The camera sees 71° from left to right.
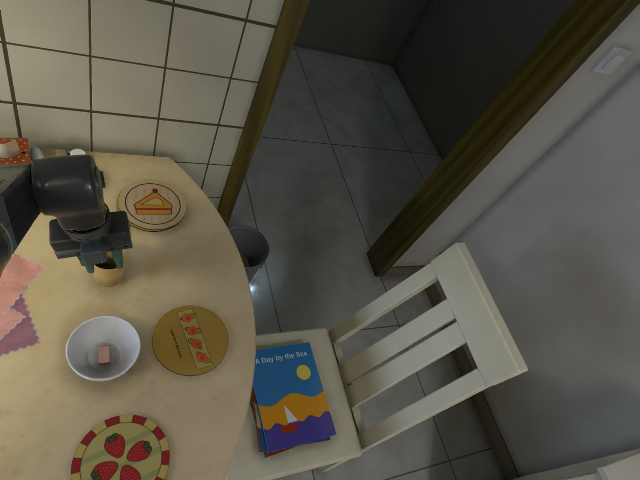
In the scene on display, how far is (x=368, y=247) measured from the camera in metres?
2.357

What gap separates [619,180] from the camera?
147.4 cm

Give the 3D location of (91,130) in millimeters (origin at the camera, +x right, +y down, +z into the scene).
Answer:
(-559, -268, 1097)

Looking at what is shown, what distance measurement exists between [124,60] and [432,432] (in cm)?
175.3

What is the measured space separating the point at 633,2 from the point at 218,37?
1.088 meters

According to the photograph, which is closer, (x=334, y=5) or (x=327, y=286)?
(x=327, y=286)

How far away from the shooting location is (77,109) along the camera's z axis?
1038 mm

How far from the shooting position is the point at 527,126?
5.071 ft

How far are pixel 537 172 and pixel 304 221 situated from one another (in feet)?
3.574

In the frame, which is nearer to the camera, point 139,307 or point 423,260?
point 139,307

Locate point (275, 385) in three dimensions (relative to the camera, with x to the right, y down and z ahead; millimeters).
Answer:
(-124, 404, 1244)

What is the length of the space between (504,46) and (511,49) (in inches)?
2.40

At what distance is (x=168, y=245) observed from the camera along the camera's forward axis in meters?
1.062

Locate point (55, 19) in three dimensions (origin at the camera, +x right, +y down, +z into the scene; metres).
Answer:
(-0.509, -0.424, 0.862)

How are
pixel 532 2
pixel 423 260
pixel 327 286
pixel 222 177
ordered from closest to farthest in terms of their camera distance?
pixel 222 177 < pixel 327 286 < pixel 423 260 < pixel 532 2

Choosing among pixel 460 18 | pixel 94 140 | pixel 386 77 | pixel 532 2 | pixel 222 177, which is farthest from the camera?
pixel 386 77

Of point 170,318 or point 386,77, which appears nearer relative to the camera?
point 170,318

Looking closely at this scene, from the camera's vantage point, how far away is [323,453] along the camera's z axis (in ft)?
4.002

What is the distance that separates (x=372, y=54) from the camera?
3465mm

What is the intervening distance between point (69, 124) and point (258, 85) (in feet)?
1.503

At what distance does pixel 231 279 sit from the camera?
1.074 meters

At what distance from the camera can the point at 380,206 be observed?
2579mm

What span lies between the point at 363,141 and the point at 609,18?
5.689 feet
